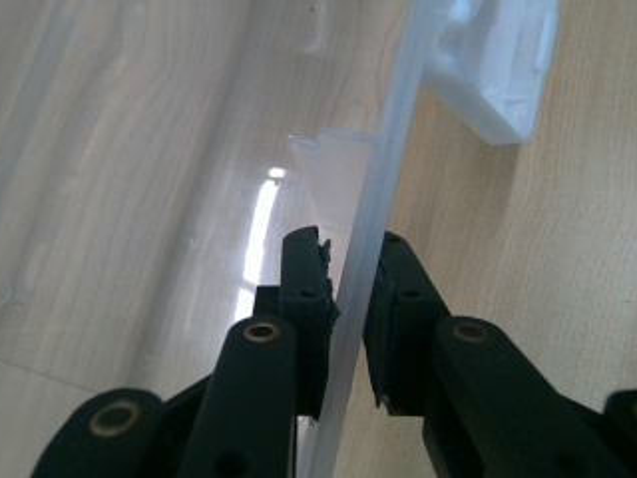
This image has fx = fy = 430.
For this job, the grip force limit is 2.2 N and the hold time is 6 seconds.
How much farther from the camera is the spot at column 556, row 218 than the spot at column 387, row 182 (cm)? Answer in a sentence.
I'd say 9.4 centimetres.
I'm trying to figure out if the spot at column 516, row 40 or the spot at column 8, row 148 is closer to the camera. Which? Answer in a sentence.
That's the spot at column 516, row 40.
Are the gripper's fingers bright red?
No, they are black
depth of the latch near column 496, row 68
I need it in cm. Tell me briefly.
Maybe 13.2 centimetres.
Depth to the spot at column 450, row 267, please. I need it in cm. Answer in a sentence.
That's 17.6 centimetres.
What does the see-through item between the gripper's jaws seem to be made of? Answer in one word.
Plastic
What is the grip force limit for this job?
The grip force limit is 2.2 N.
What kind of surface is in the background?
Light wood-grain surface
